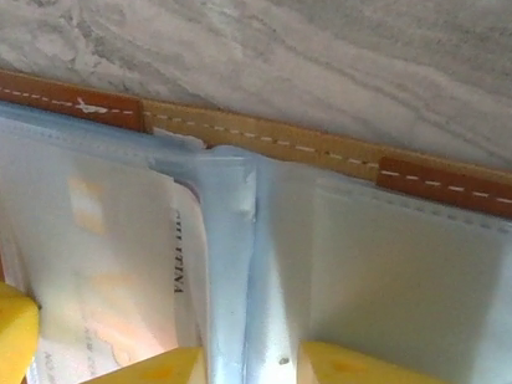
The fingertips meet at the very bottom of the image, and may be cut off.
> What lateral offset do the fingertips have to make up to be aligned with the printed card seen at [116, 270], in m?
left: 0.028 m
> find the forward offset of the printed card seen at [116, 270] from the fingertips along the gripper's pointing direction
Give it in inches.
0.5 in
